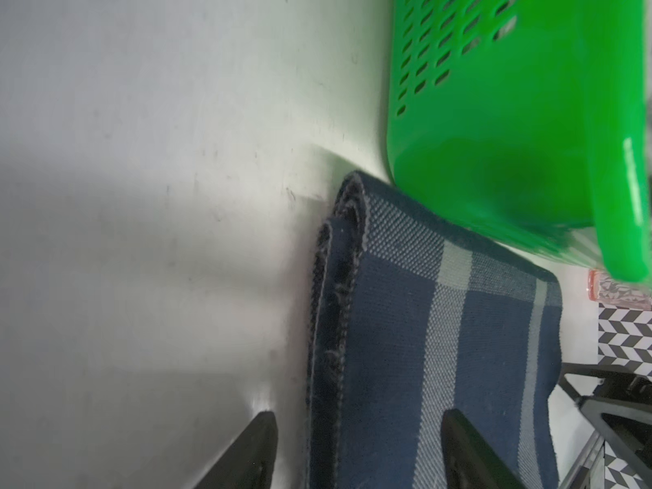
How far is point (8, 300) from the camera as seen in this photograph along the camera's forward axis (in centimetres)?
6.5

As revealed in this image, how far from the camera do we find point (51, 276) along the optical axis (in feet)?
0.231

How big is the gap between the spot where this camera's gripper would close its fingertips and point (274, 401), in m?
0.026

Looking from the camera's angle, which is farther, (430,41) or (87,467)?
(430,41)

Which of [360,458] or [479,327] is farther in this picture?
[479,327]

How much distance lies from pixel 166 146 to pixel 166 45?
0.029 meters

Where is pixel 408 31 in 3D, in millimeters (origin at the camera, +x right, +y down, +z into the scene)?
(39, -95, 132)

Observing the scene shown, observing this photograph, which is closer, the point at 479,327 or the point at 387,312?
the point at 387,312

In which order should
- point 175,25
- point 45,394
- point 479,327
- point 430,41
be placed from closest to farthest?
point 45,394
point 175,25
point 430,41
point 479,327

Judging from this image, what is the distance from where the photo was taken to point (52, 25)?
0.073 metres

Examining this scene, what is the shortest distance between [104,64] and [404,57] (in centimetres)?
11.8

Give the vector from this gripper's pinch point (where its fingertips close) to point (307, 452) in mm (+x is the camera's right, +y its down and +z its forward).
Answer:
(-10, 23, 11)

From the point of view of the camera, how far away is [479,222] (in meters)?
0.125

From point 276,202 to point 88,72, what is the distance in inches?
2.45

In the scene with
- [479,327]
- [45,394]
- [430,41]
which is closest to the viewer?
[45,394]

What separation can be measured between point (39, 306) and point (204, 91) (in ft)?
0.241

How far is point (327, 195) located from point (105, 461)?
0.361 feet

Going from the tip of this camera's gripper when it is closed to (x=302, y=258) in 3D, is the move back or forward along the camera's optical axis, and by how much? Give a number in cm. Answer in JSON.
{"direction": "forward", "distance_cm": 2.2}

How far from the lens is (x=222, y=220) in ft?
0.317

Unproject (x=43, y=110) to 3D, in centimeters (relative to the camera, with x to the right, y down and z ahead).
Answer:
(-7.1, -3.1, 7.1)

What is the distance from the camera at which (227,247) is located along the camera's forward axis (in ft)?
0.318

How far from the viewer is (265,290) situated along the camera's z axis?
0.105m

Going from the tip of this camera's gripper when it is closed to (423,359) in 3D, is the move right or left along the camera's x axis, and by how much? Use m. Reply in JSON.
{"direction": "right", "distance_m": 0.044}

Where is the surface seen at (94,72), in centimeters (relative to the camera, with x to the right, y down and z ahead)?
(-6.3, -4.4, 7.8)

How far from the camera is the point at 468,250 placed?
0.148 metres

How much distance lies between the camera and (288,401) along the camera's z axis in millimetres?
110
